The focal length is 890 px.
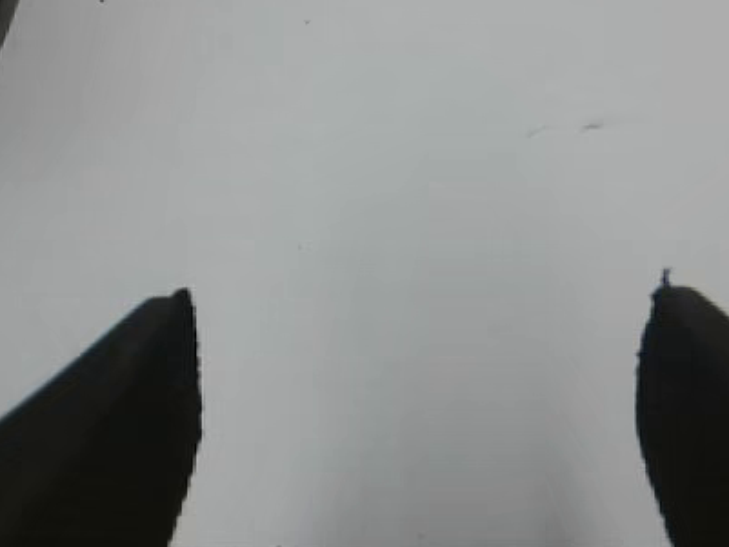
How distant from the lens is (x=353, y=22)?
0.422 m

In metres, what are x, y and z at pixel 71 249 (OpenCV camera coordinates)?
(-0.116, -0.010, 0.369)

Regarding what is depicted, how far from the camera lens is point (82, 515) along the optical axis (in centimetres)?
8.7

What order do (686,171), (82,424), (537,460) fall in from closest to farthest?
(82,424), (537,460), (686,171)

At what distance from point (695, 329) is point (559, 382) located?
0.243m

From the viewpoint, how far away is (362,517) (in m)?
0.320

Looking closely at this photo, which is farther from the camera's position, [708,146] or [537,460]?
[708,146]

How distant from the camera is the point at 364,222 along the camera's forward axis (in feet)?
1.222

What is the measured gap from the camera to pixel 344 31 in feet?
1.378

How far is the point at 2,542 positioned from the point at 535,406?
281 millimetres

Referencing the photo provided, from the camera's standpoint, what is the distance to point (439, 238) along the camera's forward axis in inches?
14.52

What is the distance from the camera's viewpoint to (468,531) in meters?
0.317

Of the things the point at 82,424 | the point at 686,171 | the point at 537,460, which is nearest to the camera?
the point at 82,424

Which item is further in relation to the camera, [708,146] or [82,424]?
[708,146]

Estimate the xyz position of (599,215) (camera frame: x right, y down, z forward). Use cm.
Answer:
(10.0, -2.4, 37.3)

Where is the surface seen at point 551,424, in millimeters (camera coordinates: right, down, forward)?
(69, 56, 334)

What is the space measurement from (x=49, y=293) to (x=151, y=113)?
0.091 m

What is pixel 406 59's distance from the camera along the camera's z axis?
0.412 meters

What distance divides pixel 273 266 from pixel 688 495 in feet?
0.887

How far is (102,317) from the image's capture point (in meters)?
0.355

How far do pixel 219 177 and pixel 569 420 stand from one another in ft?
0.574

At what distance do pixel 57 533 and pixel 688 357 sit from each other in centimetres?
6.7
